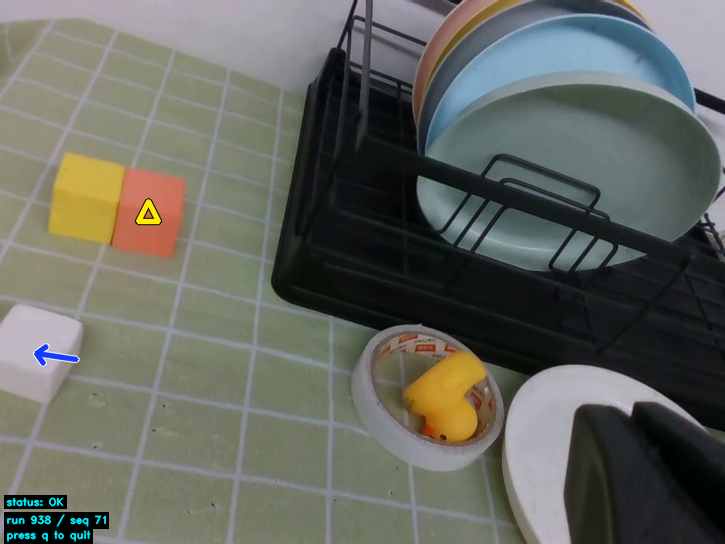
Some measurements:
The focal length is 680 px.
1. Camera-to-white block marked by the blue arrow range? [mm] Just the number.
338
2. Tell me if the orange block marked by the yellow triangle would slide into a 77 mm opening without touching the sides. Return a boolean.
true
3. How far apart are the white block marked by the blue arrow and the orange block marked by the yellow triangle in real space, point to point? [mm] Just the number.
121
